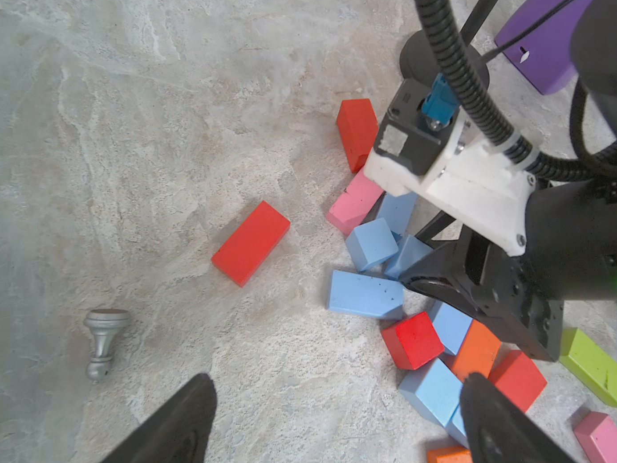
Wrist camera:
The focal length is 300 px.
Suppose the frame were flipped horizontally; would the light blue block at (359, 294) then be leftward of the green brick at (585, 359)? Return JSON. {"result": "no"}
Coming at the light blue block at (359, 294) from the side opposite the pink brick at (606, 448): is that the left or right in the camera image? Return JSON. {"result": "left"}
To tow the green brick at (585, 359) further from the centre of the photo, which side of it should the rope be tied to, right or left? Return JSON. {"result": "right"}
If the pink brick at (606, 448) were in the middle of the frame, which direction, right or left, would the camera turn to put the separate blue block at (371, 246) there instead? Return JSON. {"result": "left"}
